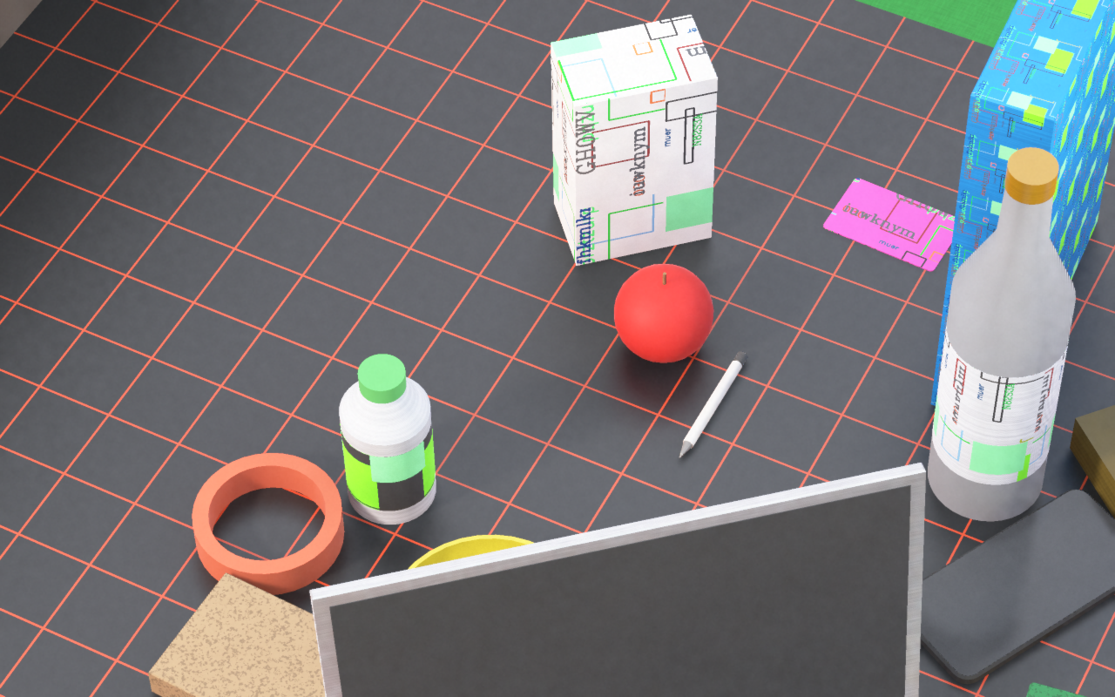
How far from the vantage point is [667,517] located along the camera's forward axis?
177.7 centimetres

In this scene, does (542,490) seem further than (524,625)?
Yes

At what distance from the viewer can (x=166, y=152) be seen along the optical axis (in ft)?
7.433

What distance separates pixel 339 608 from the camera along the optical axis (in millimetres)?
1752

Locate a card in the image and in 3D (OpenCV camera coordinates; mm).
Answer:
[892,224], at (236, -87, 2212)

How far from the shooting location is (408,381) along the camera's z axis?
200.0cm

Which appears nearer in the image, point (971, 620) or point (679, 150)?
point (971, 620)

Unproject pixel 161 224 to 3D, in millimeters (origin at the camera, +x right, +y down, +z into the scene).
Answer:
(-280, -88, 2222)

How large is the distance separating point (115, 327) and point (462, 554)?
32.5 centimetres

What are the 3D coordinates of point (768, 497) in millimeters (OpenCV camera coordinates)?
(120, 84, 1784)

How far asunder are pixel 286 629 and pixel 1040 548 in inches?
19.16

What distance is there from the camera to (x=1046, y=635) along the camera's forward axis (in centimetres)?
198.8

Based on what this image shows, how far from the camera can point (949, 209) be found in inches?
87.47

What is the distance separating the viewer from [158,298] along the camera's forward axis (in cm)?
217.9

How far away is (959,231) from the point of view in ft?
6.469

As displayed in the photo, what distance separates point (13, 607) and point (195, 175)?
384 mm

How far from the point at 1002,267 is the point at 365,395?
1.331 ft

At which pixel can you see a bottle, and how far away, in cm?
(1003, 355), 191.8 cm

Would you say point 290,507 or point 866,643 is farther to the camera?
point 290,507
